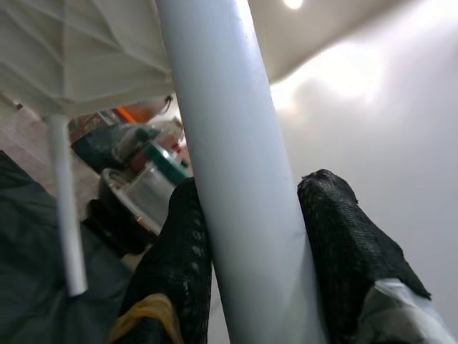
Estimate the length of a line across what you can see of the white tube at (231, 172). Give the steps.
True span ~ 2.6 cm
Edges: (196, 181), (288, 160)
Span in pixels = sqrt((288 - 196)**2 + (181 - 160)**2) = 94 px
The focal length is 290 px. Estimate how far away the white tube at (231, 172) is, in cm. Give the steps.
Depth = focal length * true span / span in pixels = 290 * 2.6 / 94 = 8.0 cm
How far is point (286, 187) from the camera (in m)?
0.076
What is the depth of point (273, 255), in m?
0.069
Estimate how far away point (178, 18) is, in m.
0.079
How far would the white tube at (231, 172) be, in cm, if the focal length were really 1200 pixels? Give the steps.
Depth = focal length * true span / span in pixels = 1200 * 2.6 / 94 = 33.2 cm
